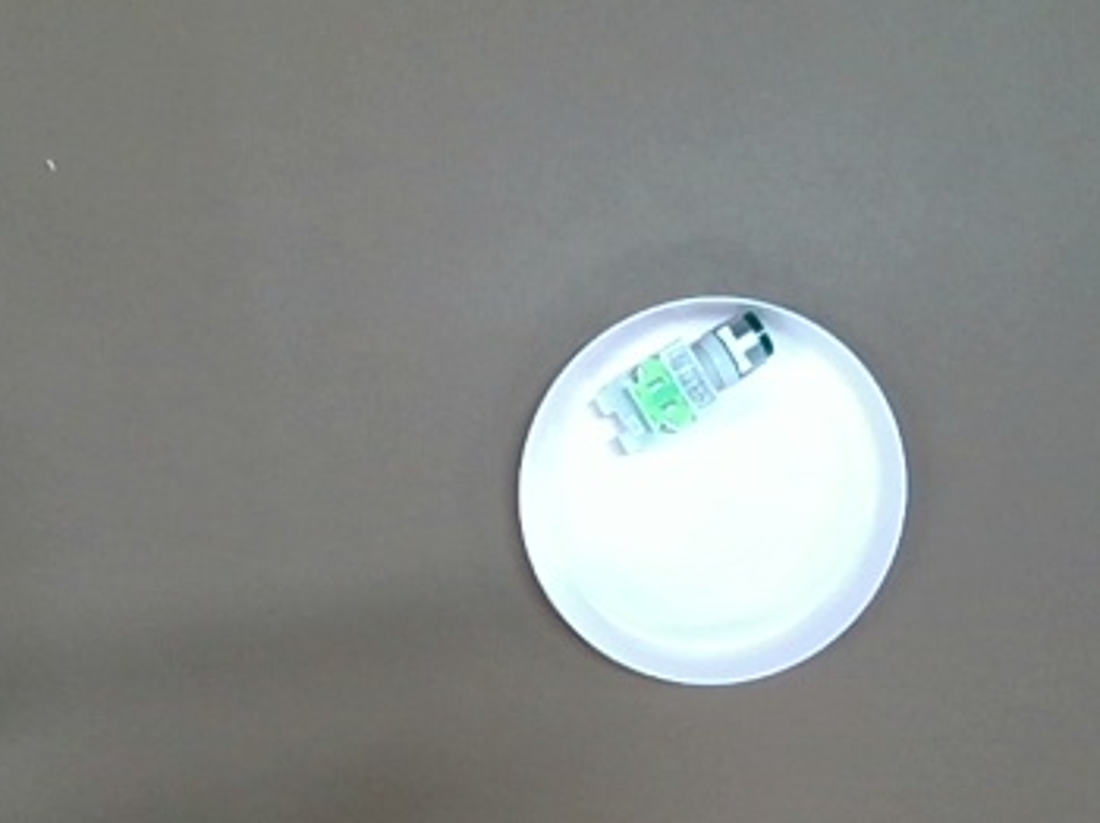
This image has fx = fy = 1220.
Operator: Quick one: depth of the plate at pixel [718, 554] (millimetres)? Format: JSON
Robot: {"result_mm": 602}
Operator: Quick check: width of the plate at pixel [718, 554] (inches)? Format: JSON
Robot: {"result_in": 7.4}
